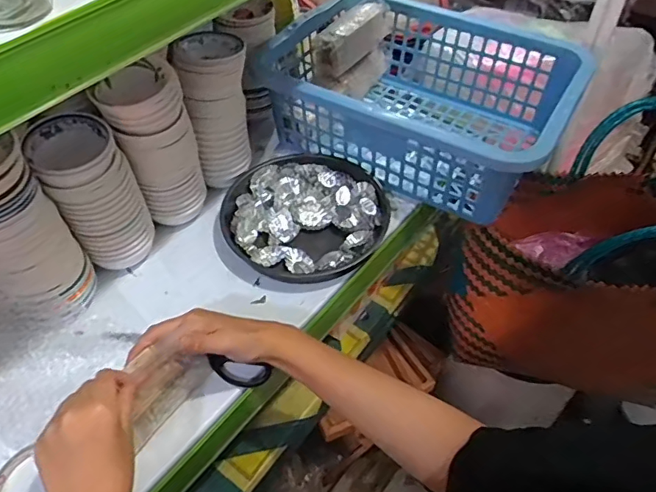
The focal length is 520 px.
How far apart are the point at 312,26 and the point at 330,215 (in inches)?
12.07

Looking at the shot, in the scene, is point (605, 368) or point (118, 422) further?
point (605, 368)

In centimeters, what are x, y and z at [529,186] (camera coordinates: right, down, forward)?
(31.6, -9.3, 81.4)

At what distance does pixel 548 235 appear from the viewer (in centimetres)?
86.5

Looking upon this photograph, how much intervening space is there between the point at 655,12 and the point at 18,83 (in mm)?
1852

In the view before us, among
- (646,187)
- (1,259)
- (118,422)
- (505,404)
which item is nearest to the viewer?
(118,422)

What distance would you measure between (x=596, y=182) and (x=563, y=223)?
90 millimetres

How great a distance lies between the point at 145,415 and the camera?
493mm

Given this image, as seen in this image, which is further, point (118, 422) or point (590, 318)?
point (590, 318)

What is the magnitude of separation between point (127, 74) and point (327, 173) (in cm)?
28.1

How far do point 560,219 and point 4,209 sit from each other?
76.9cm

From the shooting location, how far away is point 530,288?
69.6cm

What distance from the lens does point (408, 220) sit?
2.352ft

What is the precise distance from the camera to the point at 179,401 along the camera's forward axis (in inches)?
20.93

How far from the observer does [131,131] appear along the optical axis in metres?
0.563

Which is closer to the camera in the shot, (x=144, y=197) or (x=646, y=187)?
(x=144, y=197)

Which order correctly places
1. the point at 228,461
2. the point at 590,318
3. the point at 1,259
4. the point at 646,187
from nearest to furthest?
the point at 1,259, the point at 228,461, the point at 590,318, the point at 646,187

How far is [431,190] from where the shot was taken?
2.312ft

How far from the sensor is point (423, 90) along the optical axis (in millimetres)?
907

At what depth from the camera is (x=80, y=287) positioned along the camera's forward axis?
0.602 metres

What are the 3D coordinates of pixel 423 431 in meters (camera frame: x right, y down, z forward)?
(0.091, 0.177, 0.497)

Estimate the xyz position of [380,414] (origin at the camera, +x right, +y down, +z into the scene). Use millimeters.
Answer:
(51, 163, 505)

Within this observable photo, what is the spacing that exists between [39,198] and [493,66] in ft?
2.196
